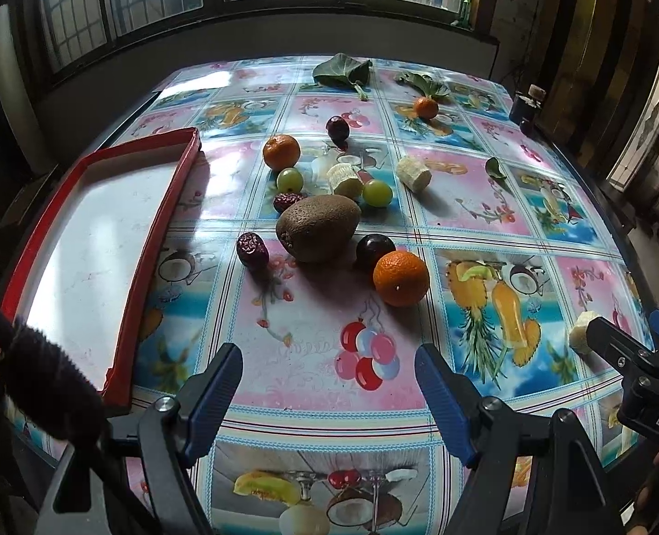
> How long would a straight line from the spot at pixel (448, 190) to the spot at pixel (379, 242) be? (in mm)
approx. 127 mm
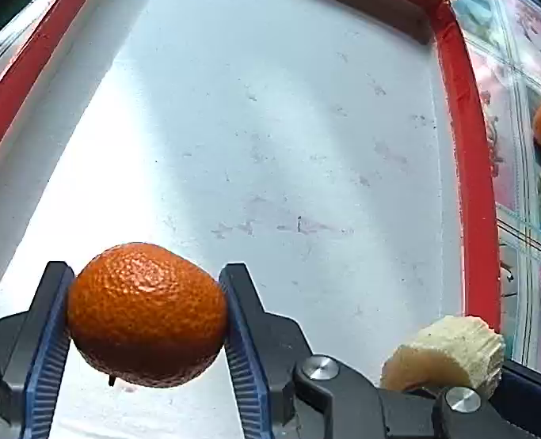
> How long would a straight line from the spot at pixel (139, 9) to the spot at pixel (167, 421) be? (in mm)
approx. 186 mm
